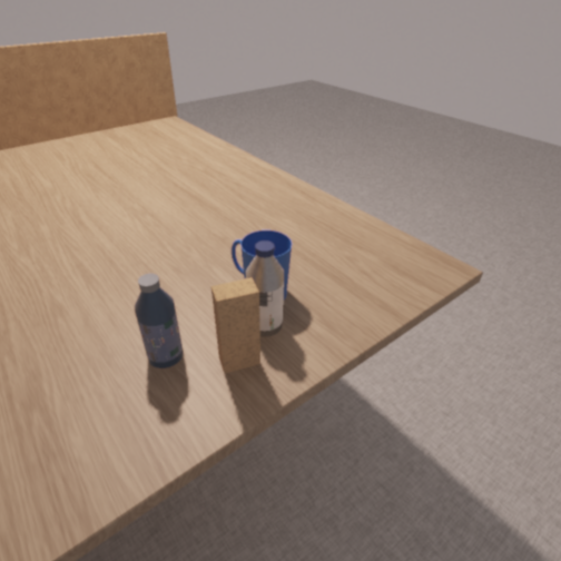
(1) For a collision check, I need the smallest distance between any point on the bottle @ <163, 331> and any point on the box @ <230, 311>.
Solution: About 2.4 inches.
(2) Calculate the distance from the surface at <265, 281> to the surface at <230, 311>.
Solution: About 3.7 inches.
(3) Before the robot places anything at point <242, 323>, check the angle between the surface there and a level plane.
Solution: About 90°.
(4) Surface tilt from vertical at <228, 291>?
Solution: About 90°.
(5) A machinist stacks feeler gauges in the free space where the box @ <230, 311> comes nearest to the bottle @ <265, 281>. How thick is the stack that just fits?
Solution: About 1.3 inches.
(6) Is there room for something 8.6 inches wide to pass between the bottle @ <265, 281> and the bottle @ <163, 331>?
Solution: No.
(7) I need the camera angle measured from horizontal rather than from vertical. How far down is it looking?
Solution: About 38°.
